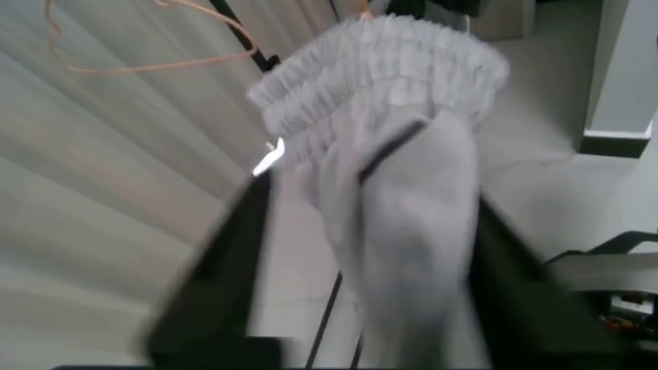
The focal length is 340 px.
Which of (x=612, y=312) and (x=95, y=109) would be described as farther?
(x=95, y=109)

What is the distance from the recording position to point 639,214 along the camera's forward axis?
36.20 inches

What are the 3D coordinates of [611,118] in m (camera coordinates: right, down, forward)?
(0.767, -0.181, 0.910)

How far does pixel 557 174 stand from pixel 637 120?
0.790 feet

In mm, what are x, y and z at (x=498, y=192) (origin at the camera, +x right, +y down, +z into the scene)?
(559, 26, 1112)

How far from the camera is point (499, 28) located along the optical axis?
1.410 m

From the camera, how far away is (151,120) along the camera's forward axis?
1109mm

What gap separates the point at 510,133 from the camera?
3.931ft

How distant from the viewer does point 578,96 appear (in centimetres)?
116.4

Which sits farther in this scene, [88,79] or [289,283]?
[289,283]

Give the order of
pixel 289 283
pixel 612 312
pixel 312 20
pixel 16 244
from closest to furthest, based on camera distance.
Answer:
1. pixel 612 312
2. pixel 16 244
3. pixel 289 283
4. pixel 312 20

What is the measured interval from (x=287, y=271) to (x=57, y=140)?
2.715 feet

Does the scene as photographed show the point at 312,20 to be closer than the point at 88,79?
No

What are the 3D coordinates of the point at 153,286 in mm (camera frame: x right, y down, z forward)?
(-633, 368, 1202)

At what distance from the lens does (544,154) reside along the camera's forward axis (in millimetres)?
1110

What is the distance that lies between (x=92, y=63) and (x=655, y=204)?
1.611m

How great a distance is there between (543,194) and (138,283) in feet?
4.494

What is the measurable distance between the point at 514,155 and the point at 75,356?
1547 mm

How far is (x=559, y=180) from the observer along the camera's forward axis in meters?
1.050

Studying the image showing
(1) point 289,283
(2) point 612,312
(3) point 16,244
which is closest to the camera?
(2) point 612,312

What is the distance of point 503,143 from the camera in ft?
3.916

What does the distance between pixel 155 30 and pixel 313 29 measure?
880 millimetres

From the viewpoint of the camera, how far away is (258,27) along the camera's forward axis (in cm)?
142.3
